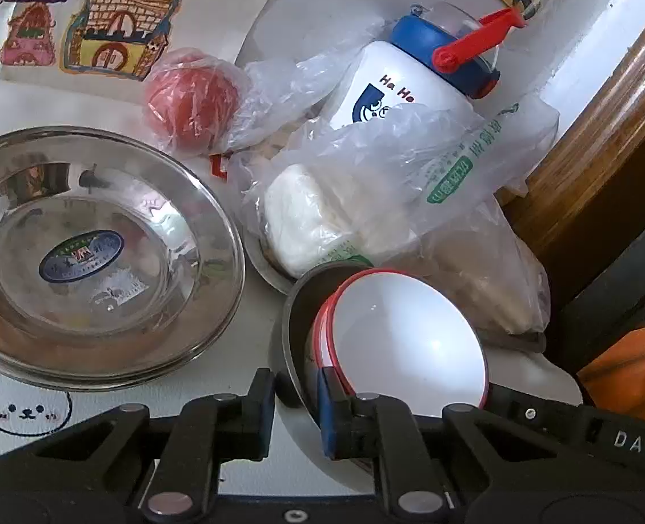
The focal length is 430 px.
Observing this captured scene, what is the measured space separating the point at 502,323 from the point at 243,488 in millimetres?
258

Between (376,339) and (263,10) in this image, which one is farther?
(263,10)

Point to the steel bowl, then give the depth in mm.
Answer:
[292,335], 177 mm

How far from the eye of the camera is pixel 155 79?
26.9 centimetres

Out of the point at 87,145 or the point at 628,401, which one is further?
the point at 628,401

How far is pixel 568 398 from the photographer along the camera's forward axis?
0.34 m

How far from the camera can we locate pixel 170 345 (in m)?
0.17

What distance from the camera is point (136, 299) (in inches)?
7.66

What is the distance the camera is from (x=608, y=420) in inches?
5.39

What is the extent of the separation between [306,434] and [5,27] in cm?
35.6

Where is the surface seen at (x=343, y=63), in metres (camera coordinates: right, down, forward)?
(0.018, -0.162, 0.320)

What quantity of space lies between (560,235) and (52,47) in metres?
0.55

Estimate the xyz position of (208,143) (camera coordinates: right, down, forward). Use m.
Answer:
(-0.080, -0.085, 0.288)

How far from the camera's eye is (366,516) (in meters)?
0.06

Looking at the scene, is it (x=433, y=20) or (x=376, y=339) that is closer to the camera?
(x=376, y=339)

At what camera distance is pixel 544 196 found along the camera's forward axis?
455 mm

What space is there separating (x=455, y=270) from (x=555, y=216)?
24.1cm

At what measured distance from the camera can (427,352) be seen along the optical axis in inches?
8.16
